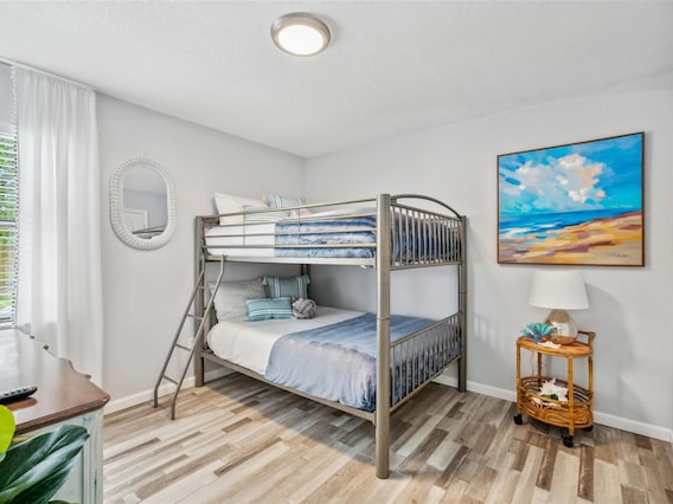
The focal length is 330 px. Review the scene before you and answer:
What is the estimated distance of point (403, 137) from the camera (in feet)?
11.2

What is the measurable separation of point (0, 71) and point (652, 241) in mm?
4392

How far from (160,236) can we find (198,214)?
42cm

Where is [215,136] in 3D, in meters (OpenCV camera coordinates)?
(-1.19, -1.13, 3.28)

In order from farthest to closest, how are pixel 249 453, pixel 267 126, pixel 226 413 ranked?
pixel 267 126 → pixel 226 413 → pixel 249 453

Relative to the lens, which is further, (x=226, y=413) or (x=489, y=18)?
(x=226, y=413)

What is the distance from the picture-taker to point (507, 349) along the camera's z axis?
281 cm

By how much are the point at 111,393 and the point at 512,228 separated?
3.47 meters

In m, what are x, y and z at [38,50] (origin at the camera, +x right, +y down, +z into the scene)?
(-1.76, -1.19, 1.98)

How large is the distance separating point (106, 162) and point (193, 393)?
2049mm

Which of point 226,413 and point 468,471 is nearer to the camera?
point 468,471

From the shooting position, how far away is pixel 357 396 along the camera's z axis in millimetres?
1991

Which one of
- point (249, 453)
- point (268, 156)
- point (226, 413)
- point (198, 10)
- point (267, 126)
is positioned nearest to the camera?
point (198, 10)

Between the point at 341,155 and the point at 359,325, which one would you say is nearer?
the point at 359,325

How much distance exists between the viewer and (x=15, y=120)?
2.15 m

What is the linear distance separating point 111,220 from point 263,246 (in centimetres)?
120

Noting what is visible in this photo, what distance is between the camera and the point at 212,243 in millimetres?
3015

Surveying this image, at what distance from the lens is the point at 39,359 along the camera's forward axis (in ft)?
4.50

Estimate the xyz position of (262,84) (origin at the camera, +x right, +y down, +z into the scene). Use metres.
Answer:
(-0.53, -1.19, 2.38)

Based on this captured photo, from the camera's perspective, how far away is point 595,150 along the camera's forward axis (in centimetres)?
242

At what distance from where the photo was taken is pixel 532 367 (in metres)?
2.69

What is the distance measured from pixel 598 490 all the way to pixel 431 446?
87cm

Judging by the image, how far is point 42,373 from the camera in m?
1.21
